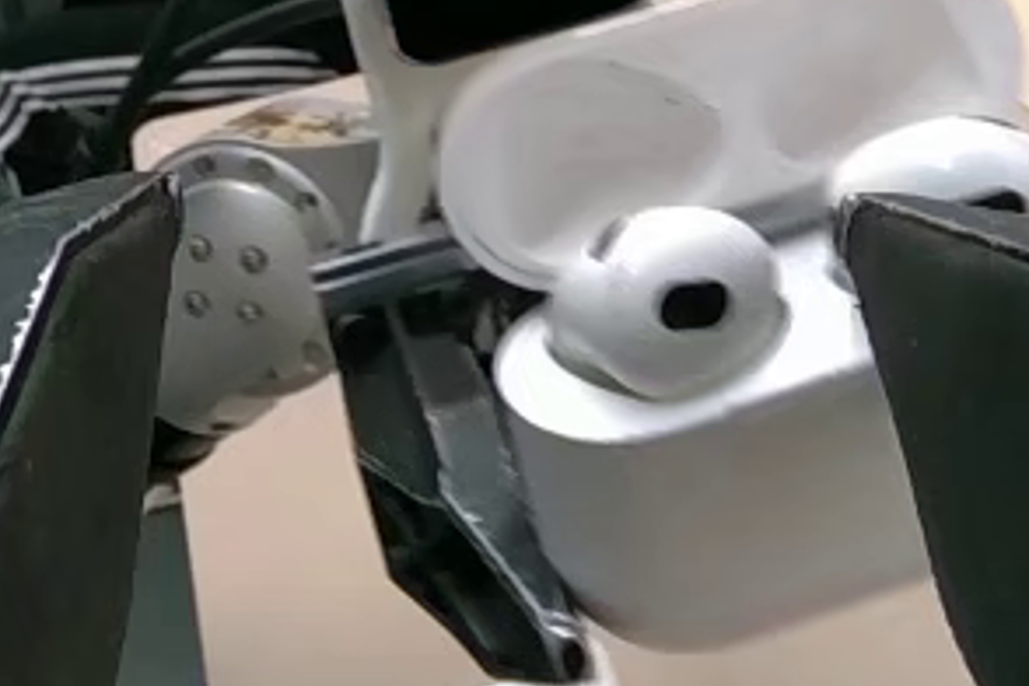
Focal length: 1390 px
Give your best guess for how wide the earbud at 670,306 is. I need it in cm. 2.4 cm
